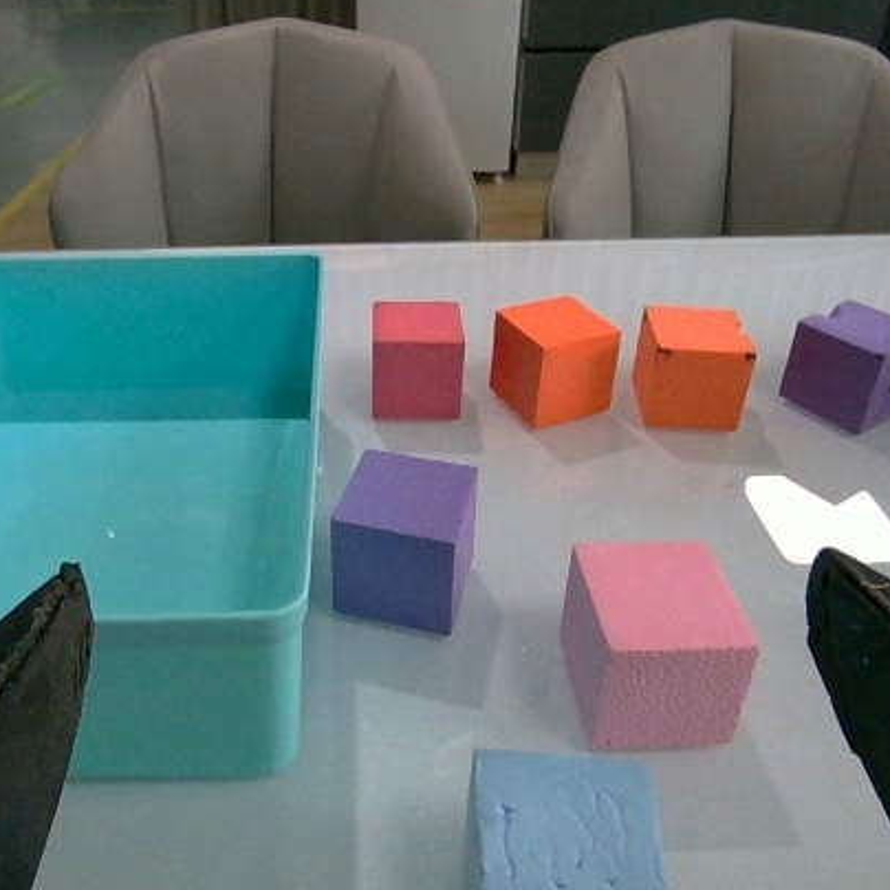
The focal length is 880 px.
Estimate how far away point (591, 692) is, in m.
0.364
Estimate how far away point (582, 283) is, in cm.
79.4
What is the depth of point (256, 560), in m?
0.471
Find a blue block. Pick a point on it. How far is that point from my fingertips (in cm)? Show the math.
Where the fingertips would meet: at (422, 559), depth ≈ 10.2 cm
Blue block: at (569, 822), depth ≈ 27.6 cm
Forward = object depth - fingertip depth = 27.6 - 10.2 = 17.4 cm
Right of the fingertips ≈ 6.2 cm
Down from the fingertips ≈ 12.0 cm
Distance = √(forward² + right² + down²) = √(17.4² + 6.2² + 12.0²) = 22.0 cm
